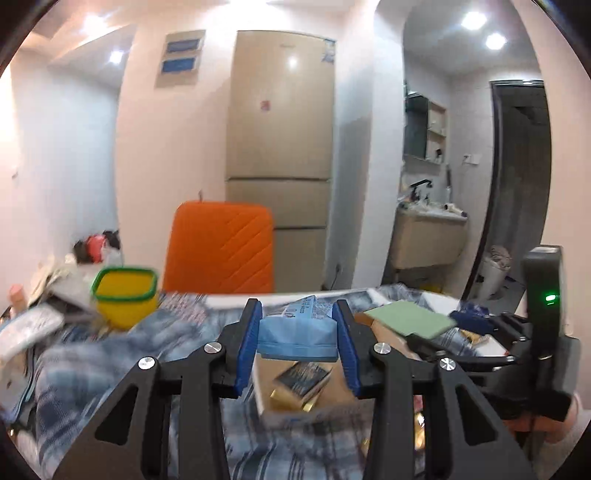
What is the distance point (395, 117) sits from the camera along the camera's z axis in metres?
1.111

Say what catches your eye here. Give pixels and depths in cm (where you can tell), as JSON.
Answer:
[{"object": "blue plaid cloth", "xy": [110, 354]}, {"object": "fridge", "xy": [280, 147], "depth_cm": 99.0}, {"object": "light blue soft packet", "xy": [298, 338], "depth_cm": 10.4}]

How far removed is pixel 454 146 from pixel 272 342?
2442 mm

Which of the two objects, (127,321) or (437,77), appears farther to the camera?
(437,77)

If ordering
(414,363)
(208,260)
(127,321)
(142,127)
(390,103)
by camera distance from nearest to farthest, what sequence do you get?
(414,363) < (127,321) < (208,260) < (390,103) < (142,127)

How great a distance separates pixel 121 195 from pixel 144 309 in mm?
1492

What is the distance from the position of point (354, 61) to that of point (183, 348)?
5.892 feet

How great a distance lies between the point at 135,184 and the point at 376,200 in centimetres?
164.8

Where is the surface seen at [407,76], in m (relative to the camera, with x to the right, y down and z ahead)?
(1.015, -1.524, 1.409)

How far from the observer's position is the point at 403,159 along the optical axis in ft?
5.473

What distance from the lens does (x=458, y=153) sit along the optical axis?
162.7 cm

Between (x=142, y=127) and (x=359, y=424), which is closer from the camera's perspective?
(x=359, y=424)

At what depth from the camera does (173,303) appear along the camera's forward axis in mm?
393

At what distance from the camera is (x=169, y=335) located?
0.310 meters

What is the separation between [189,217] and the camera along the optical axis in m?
0.666

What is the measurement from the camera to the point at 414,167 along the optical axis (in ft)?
5.605

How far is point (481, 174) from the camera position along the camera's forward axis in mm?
1411

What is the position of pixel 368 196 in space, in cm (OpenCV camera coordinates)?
(43.0, -29.1, 125.2)
